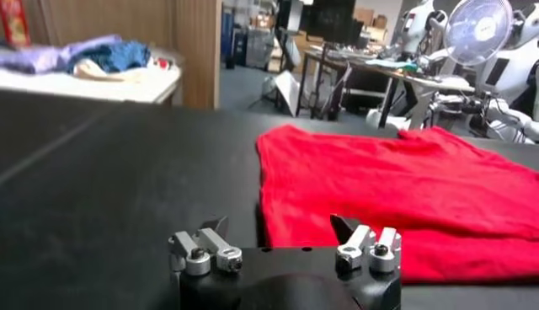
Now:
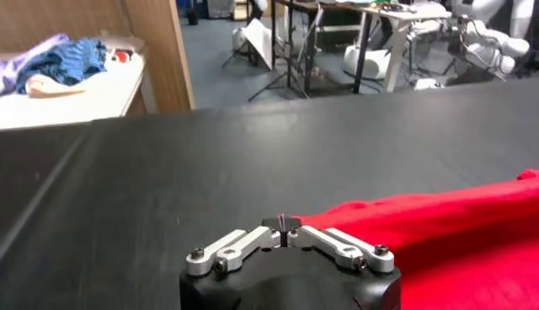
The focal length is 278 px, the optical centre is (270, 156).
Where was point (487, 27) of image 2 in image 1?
[510, 107]
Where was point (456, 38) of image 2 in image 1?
[478, 111]
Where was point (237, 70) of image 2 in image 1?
[262, 111]
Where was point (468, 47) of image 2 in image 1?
[490, 124]
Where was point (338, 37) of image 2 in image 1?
[362, 101]
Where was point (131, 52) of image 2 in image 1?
[172, 63]
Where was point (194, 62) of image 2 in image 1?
[223, 99]
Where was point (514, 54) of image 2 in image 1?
[537, 137]
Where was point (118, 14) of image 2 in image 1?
[168, 35]
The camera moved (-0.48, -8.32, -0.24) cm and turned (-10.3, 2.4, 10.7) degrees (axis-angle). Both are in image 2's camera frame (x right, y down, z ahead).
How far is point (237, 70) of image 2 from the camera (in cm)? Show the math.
Same point in image 1: (262, 111)
Lens distortion: small
Corrected for the turn = (262, 111) rotated by (10.3, -2.4, -10.7) degrees = (236, 61)
Shift in y = 61 - 70 = -9 px, too small to triangulate
Depth ≈ 312.0 cm
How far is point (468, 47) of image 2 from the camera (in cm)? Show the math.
Same point in image 1: (490, 124)
Lens distortion: small
Corrected for the turn = (490, 124) rotated by (10.3, -2.4, -10.7) degrees = (468, 33)
Shift in y = 33 - 47 = -14 px
Pixels from centre = 33 - 156 = -123 px
Depth = (focal length × move down - pixels from centre × move ahead) / shift = (278 × (-8.32) - (-123) × (-0.24)) / (-14) = (-2312.96 - 29.52) / (-14) = -2342.48 / (-14) = 167.3 cm
